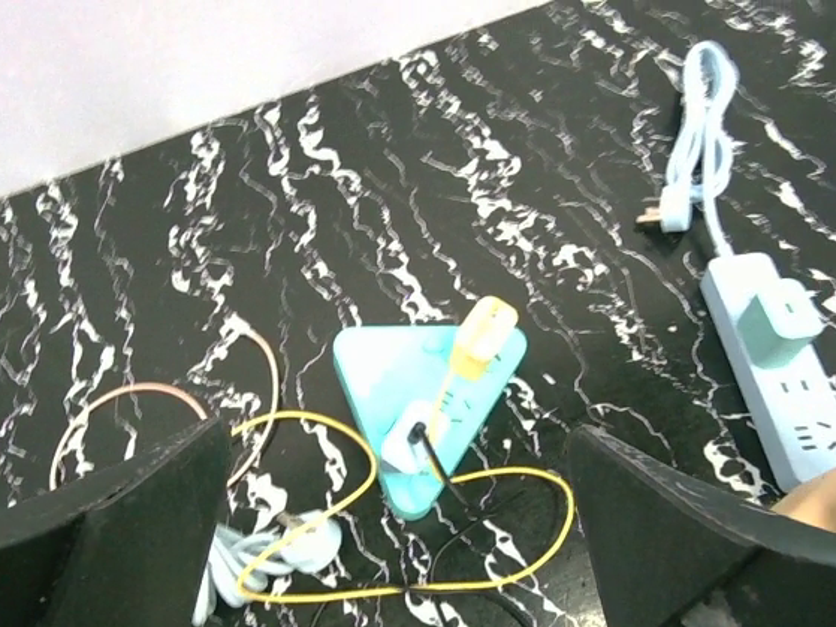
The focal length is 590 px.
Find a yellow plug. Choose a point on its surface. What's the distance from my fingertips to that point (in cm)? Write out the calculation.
Where the fingertips would meet: at (399, 440), depth ~ 14.9 cm
Yellow plug: at (489, 322), depth ~ 36.4 cm
Ahead = object depth - fingertip depth = 36.4 - 14.9 = 21.5 cm
Right of the fingertips ~ 5.3 cm
Down from the fingertips ~ -4.6 cm
Straight-line distance = sqrt(ahead**2 + right**2 + down**2) = sqrt(21.5**2 + 5.3**2 + (-4.6)**2) = 22.6 cm
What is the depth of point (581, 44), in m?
0.601
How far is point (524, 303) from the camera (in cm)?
46.2
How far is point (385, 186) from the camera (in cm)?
53.7
